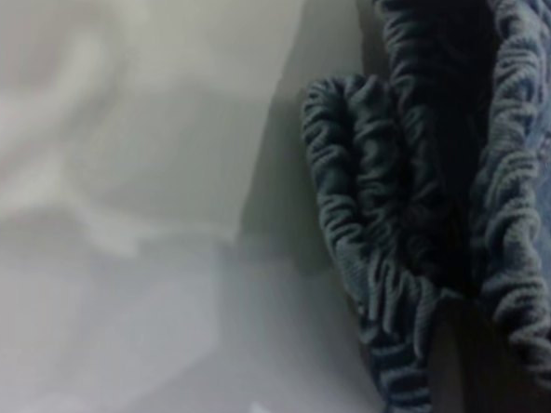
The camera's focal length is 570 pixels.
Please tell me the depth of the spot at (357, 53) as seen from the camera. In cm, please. 17.9
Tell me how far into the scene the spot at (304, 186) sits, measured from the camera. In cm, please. 16.9
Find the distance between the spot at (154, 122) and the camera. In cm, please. 13.8
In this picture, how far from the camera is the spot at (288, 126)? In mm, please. 164
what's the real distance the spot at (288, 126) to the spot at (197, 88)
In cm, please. 3.1
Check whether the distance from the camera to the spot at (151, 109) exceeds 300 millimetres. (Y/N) N.
